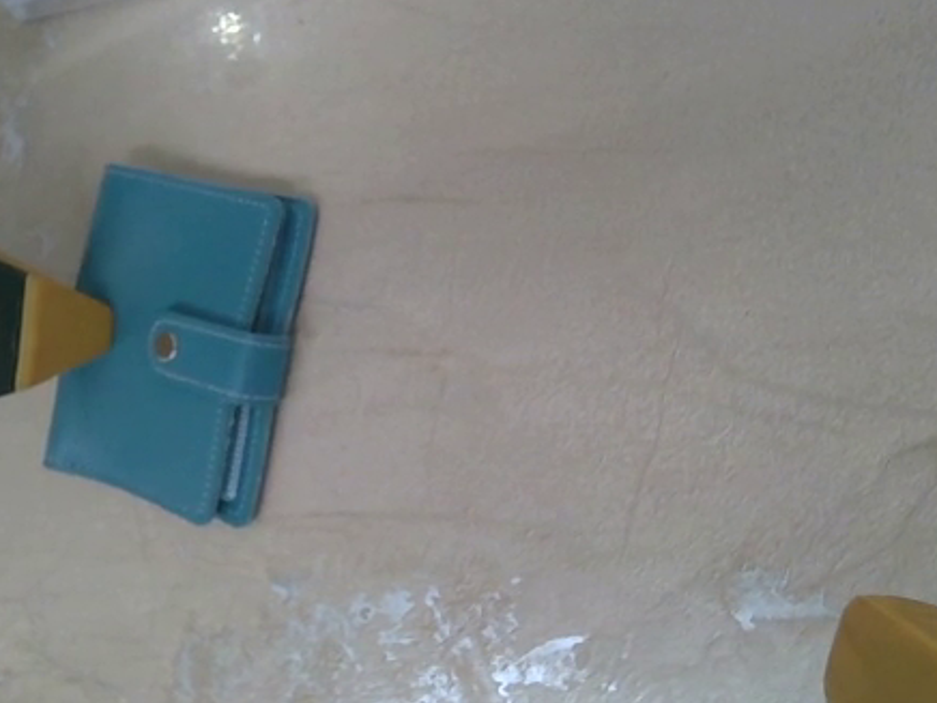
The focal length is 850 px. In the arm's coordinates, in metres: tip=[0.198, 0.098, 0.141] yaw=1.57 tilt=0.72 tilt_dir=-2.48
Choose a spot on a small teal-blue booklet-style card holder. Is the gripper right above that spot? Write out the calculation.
Small teal-blue booklet-style card holder: at (198, 263)
Going straight down, the gripper lands at: (659, 504)
Error right in the picture ≈ -0.133 m
Error up in the picture ≈ 0.068 m
Picture right, in the arm's axes = (cos(yaw), sin(yaw)) = (cos(1.57), sin(1.57)) = (0.001, 1.000)
Picture up, in the arm's axes = (-sin(yaw), cos(yaw)) = (-1.000, 0.001)
Move = error right * picture right + error up * picture up = -0.133 * (0.001, 1.000) + 0.068 * (-1.000, 0.001) = (-0.068, -0.133) m
New position = tip + move = (0.198, 0.098) + (-0.068, -0.133) = (0.130, -0.035) m
Length of the move = sqrt((-0.068)^2 + (-0.133)^2) = 0.149 m
Lined up (within 0.02 m)? 0.149 >= 0.02, so no
